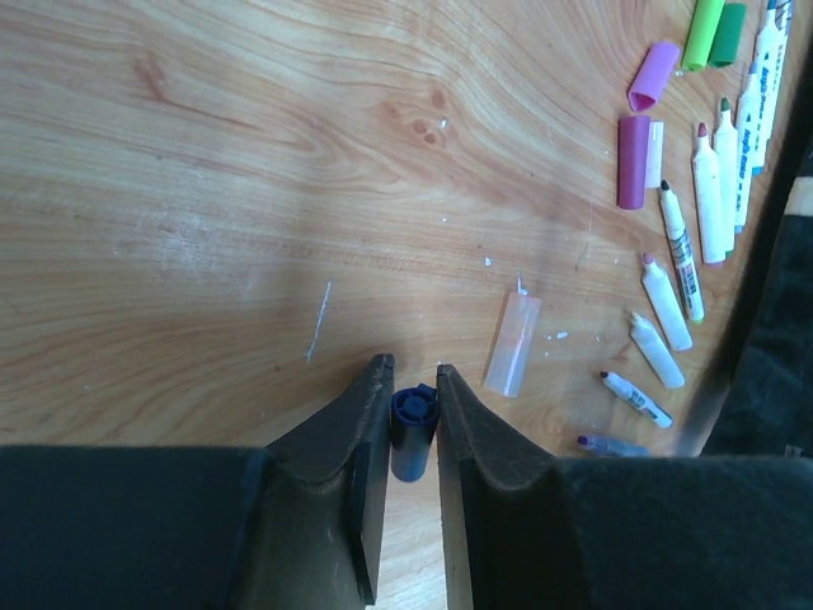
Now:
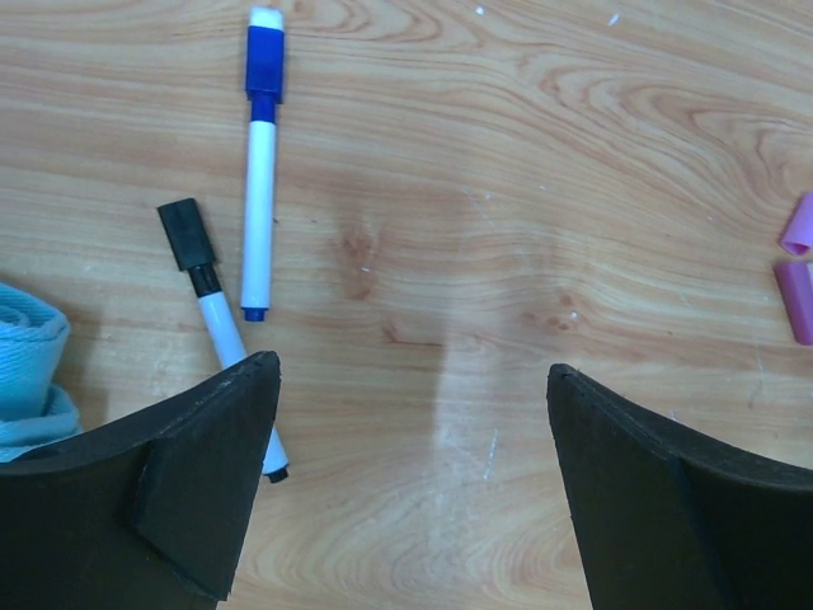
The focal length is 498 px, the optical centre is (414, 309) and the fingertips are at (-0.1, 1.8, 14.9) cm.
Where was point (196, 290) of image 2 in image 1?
out of view
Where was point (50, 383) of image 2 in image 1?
out of view
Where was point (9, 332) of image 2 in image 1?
out of view
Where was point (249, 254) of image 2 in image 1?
out of view
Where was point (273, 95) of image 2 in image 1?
out of view
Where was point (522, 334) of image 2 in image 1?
[380, 138]
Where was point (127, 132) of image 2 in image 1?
out of view
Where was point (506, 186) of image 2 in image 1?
out of view
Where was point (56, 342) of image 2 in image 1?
out of view
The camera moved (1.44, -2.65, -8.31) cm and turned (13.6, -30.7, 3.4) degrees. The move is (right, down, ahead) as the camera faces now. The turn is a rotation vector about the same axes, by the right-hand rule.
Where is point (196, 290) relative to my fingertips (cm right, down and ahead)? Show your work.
Match in image 1: out of view, so can't triangulate
Depth ~ 17.1 cm
Right of the camera = (x - centre x) * depth / focal length = (196 - 414) * 17.1 / 498 = -7.5 cm
Down from the camera = (y - centre y) * depth / focal length = (290 - 309) * 17.1 / 498 = -0.7 cm
Offset = (right, down, depth) - fingertips = (-7.5, -0.7, 17.1) - (-0.1, 1.8, 14.9) = (-7.4, -2.5, 2.2) cm
Would closing now pinch that exact spot? no
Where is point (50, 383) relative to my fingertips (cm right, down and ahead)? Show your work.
Match in image 1: out of view, so can't triangulate
Depth ~ 15.2 cm
Right of the camera ~ -11.3 cm
Down from the camera ~ 2.3 cm
Offset = (right, down, depth) - fingertips = (-11.3, 2.3, 15.2) - (-0.1, 1.8, 14.9) = (-11.2, 0.5, 0.3) cm
Would closing now pinch that exact spot? no
